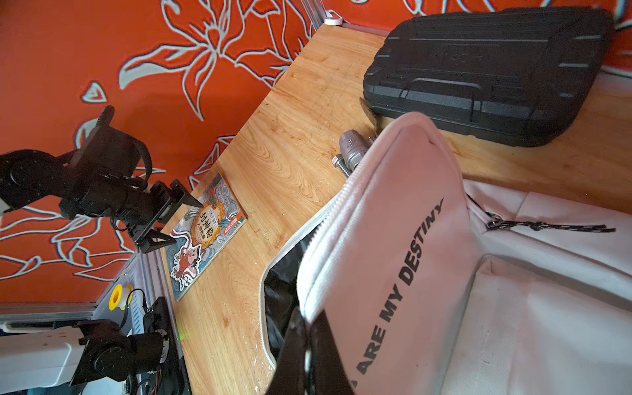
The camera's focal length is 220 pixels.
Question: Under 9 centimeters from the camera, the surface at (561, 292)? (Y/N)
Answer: N.

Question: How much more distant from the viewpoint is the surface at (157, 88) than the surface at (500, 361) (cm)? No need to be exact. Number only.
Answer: 29

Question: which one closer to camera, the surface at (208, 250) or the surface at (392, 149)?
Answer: surface at (392, 149)

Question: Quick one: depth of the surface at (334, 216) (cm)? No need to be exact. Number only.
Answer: 9

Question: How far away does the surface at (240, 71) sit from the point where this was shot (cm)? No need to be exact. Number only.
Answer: 57

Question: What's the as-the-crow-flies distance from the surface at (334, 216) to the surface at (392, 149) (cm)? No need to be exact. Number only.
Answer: 5

